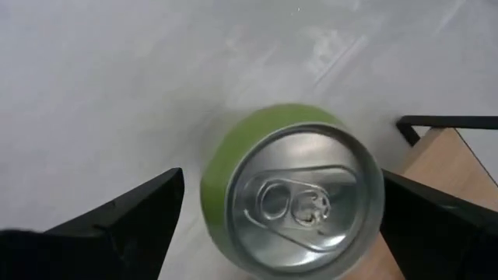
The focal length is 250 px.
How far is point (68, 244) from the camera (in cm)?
4.9
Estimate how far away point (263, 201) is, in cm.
8.1
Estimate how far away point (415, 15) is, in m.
0.218
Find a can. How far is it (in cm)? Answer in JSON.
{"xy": [292, 183], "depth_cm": 8.4}
